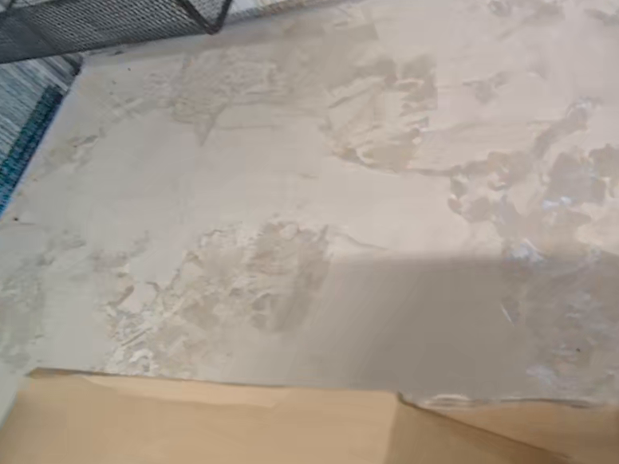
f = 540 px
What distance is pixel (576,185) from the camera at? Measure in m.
About 0.299 meters.
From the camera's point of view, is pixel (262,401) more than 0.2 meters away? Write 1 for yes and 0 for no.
0
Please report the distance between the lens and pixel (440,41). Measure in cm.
About 43.2 centimeters.
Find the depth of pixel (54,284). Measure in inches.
About 21.8 inches.
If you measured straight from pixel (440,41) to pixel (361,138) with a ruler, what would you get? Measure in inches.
About 3.8 inches.
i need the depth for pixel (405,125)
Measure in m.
About 0.406 meters.
